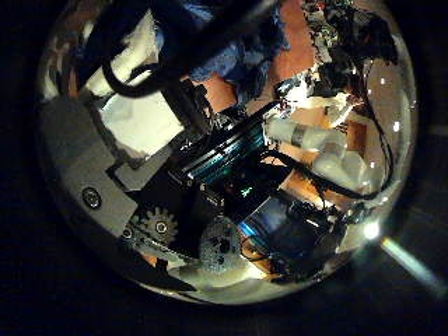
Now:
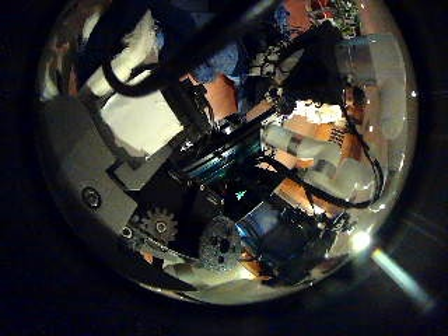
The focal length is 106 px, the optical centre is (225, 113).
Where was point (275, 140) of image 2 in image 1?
[278, 133]
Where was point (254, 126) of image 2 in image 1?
[255, 120]
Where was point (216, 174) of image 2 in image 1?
[218, 171]
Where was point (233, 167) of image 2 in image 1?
[236, 163]
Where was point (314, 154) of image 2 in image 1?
[319, 145]
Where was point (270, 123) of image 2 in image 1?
[272, 116]
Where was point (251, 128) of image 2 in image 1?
[252, 122]
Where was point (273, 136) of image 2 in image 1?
[276, 129]
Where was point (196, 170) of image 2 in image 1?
[197, 168]
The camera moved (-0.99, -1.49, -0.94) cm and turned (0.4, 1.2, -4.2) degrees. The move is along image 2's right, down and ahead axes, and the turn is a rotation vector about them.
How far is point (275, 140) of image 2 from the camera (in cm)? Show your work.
Match in image 1: (278, 133)
Lens distortion: small
Without the rotation = (278, 133) rotated by (-0.4, -1.2, 4.2) degrees = (274, 137)
Parallax in y = 137 - 140 = -3 px, too small to triangulate
Depth by eye ≈ 40.4 cm
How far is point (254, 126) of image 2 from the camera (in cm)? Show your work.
Match in image 1: (255, 120)
Lens distortion: small
Without the rotation = (255, 120) rotated by (-0.4, -1.2, 4.2) degrees = (252, 123)
Parallax in y = 123 - 126 = -3 px, too small to triangulate
Depth by eye ≈ 40.6 cm
